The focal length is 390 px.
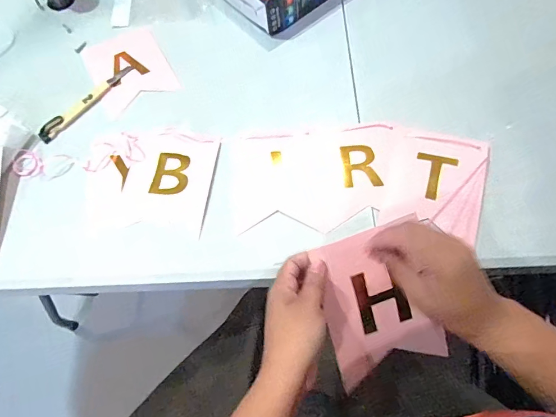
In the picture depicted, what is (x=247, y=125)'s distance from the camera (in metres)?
0.574

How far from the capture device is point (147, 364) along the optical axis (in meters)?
1.134

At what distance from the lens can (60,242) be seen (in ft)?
1.669

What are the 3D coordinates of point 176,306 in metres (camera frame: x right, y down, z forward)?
(-0.300, 0.288, 1.141)

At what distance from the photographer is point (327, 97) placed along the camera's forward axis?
59.0 cm

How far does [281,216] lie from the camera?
50.9 centimetres

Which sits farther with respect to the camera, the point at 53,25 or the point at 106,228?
the point at 53,25

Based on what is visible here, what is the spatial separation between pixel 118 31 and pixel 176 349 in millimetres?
850

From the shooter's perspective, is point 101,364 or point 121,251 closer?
point 121,251

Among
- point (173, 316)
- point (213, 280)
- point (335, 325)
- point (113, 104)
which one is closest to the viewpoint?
point (335, 325)

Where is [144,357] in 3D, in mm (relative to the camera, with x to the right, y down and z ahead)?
(-394, 439, 1142)

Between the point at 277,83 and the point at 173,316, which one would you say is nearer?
the point at 277,83

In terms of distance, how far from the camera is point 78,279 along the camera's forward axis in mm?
485

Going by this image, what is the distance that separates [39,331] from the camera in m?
1.399

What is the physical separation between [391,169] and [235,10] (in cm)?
39.9

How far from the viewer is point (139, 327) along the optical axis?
115.9 centimetres

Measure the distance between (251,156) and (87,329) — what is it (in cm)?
92.5

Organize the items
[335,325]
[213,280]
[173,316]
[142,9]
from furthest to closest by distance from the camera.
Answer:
[173,316] → [142,9] → [213,280] → [335,325]

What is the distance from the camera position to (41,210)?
0.532 meters

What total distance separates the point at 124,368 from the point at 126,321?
13.4cm

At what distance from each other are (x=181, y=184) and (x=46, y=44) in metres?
0.396

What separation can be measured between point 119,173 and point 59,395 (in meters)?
1.264

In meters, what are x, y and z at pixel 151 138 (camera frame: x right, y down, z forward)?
(-0.185, -0.103, 0.567)
